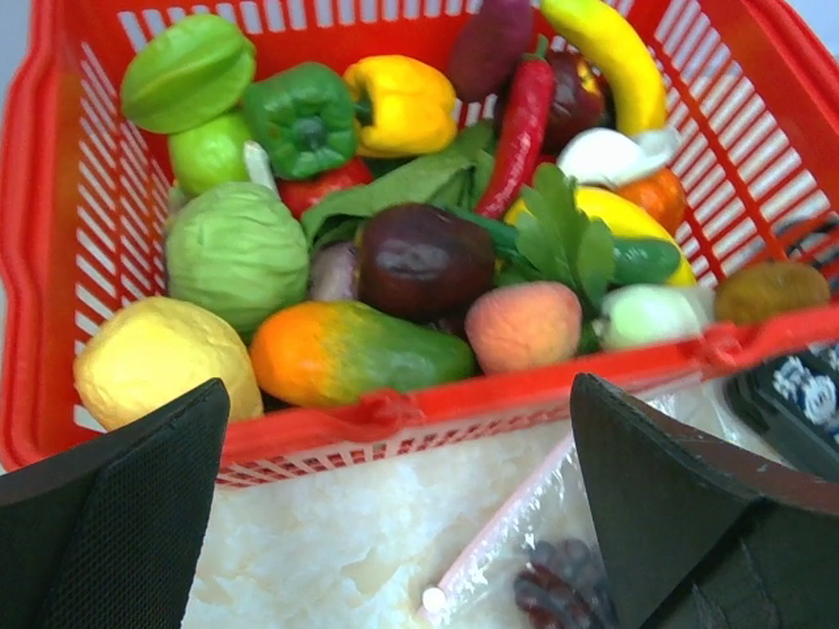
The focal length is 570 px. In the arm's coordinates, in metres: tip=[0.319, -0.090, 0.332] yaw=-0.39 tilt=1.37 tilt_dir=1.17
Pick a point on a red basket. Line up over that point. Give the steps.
Red basket: at (784, 157)
Where the gripper would land: (380, 543)
Gap right in the image ≈ 0.245 m
Gap up in the image ≈ 0.203 m
Image right, in the arm's axes = (cos(yaw), sin(yaw)) = (cos(-0.39), sin(-0.39)) = (0.925, -0.380)
Image up, in the arm's axes = (-sin(yaw), cos(yaw)) = (0.380, 0.925)
Move = gap right * image right + gap up * image up = 0.245 * (0.925, -0.380) + 0.203 * (0.380, 0.925) = (0.304, 0.095) m
New position = tip + move = (0.319, -0.090) + (0.304, 0.095) = (0.623, 0.005) m
Distance to move = sqrt(0.304^2 + 0.095^2) = 0.318 m
Already lined up (within 0.02 m)? 0.318 >= 0.02, so no
